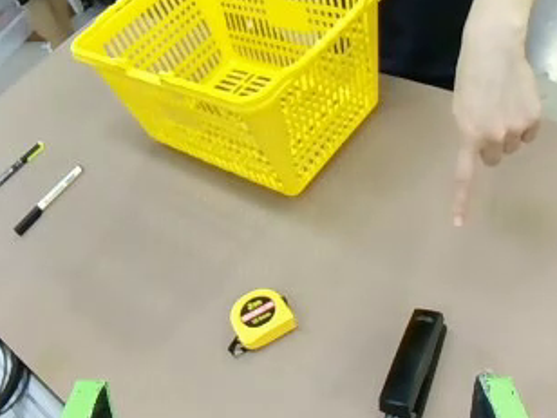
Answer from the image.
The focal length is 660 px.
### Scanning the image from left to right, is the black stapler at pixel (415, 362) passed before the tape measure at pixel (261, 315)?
no

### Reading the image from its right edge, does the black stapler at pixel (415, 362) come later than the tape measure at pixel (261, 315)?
no

